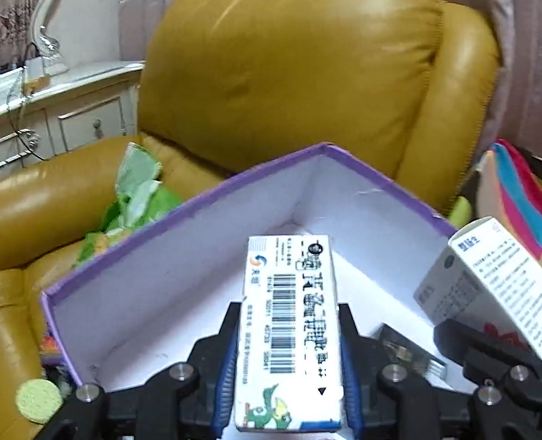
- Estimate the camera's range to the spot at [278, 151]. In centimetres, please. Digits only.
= 45.9
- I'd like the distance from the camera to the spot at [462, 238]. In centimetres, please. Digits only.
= 10.9
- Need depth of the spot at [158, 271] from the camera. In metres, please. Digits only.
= 0.201
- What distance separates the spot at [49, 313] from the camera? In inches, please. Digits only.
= 4.5
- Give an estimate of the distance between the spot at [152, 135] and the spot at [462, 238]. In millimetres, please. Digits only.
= 751
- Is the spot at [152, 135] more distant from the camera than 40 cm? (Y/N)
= Y
